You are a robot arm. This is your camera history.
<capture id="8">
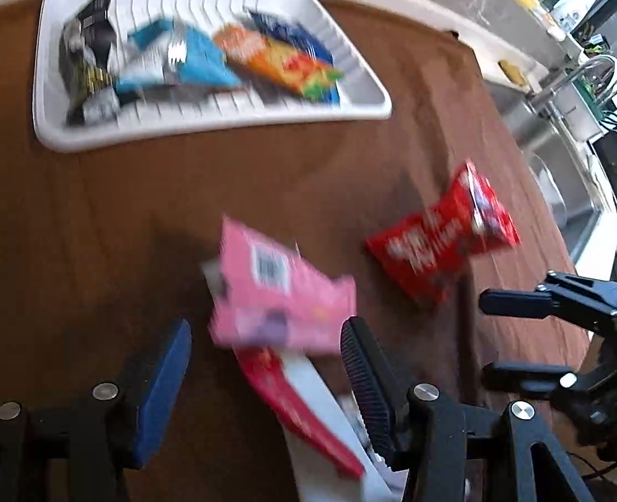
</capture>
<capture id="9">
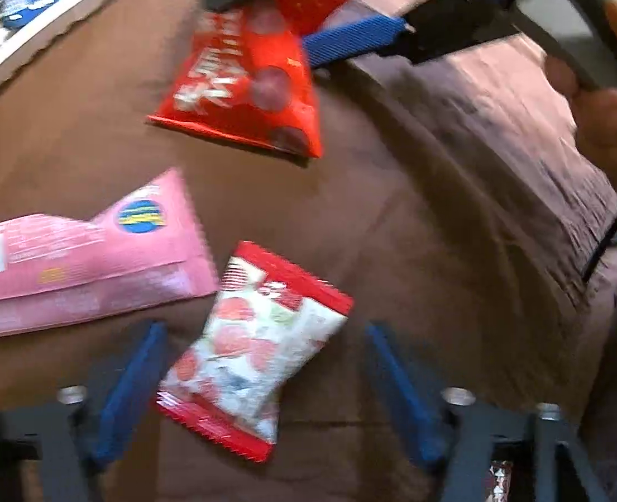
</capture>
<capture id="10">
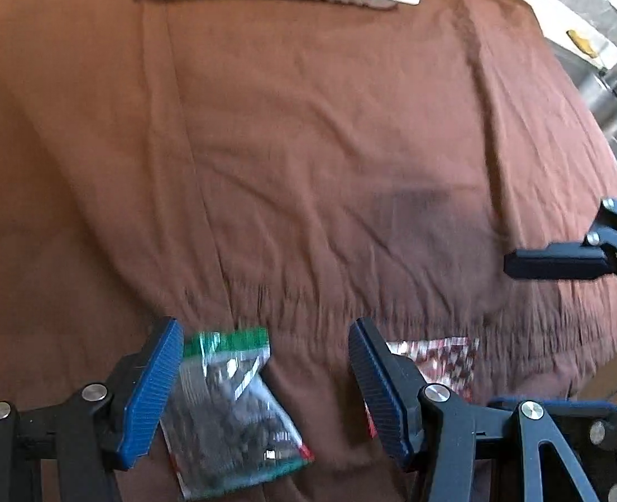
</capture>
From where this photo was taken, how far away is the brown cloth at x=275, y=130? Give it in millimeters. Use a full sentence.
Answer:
Judging by eye, the brown cloth at x=275, y=130 is 220 millimeters from the camera.
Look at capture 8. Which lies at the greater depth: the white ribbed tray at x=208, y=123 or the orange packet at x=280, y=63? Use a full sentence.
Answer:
Between the orange packet at x=280, y=63 and the white ribbed tray at x=208, y=123, the one that lies farther from the camera is the orange packet.
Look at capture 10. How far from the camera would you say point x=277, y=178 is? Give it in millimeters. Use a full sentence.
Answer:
The distance between the lens and point x=277, y=178 is 210 millimeters.
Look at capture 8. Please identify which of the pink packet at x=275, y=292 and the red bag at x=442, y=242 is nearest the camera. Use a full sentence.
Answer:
Between the pink packet at x=275, y=292 and the red bag at x=442, y=242, the lens is nearest to the pink packet.
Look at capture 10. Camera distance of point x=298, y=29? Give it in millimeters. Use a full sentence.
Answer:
The camera's distance to point x=298, y=29 comes out to 259 millimeters.
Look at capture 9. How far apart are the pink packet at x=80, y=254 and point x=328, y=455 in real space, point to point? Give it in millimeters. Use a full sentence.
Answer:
The distance separating the pink packet at x=80, y=254 and point x=328, y=455 is roughly 123 millimeters.
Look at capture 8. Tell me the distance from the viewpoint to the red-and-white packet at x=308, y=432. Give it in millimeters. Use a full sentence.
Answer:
In camera coordinates, the red-and-white packet at x=308, y=432 has a depth of 162 millimeters.
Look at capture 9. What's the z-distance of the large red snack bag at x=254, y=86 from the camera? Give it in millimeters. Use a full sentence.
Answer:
The large red snack bag at x=254, y=86 sits 121 millimeters from the camera.
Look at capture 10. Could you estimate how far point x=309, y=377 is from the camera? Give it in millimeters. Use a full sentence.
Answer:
Measured from the camera, point x=309, y=377 is 180 millimeters away.
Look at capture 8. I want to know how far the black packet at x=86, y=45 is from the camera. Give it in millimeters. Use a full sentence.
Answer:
Along the camera's viewing axis, the black packet at x=86, y=45 is 176 millimeters out.
